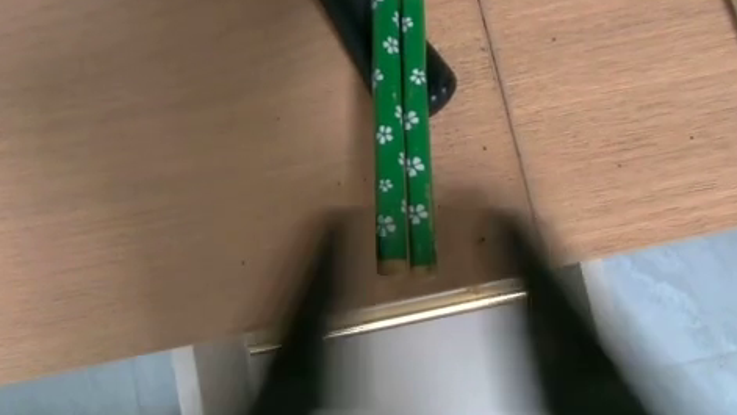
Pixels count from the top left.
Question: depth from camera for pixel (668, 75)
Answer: 15.5 centimeters.

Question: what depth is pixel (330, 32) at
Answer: 17.0 centimeters.

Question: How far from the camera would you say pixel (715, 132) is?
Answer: 15.2 centimeters.

